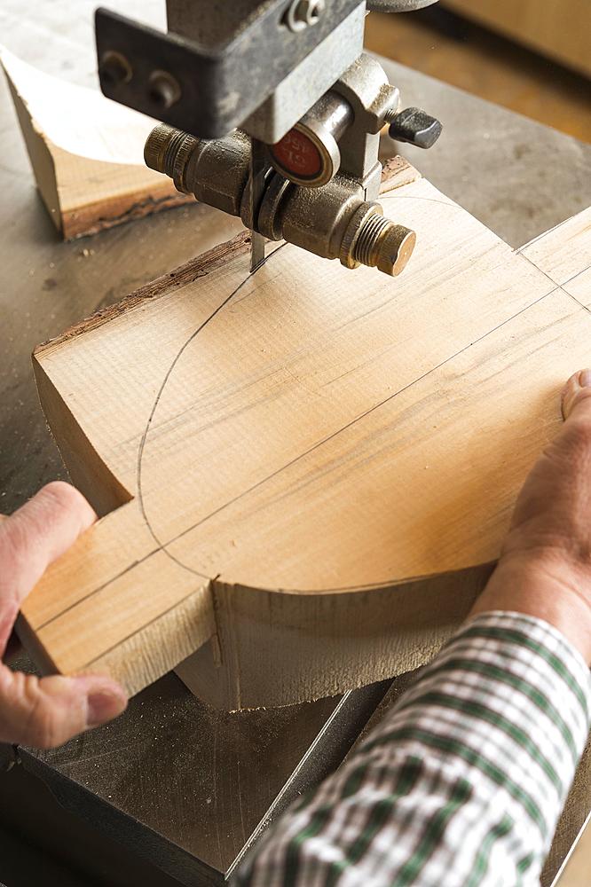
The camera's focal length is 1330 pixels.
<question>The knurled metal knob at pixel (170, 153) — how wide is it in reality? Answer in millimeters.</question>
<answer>32 mm.</answer>
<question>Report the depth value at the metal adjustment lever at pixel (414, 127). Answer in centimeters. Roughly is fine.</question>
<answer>71 cm.</answer>
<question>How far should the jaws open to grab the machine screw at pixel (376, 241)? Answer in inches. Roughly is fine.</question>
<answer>1 in.</answer>
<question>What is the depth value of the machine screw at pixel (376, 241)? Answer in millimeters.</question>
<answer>747 mm.</answer>
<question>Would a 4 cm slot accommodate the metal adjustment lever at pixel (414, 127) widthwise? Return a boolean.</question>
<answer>True</answer>
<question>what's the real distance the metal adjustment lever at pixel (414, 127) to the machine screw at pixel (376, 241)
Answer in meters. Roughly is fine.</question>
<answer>0.07 m.</answer>
